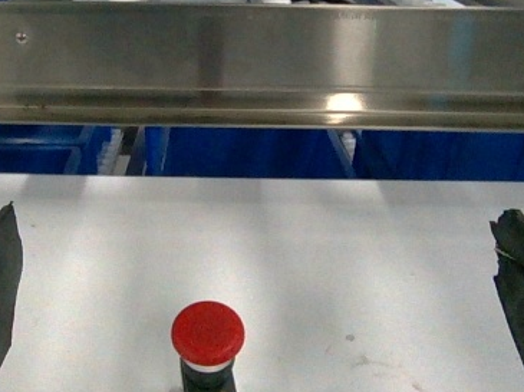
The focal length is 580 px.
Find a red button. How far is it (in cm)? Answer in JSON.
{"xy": [207, 332], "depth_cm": 30.0}
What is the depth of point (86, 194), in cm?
50.6
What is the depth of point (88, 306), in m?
0.40
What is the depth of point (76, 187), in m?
0.51
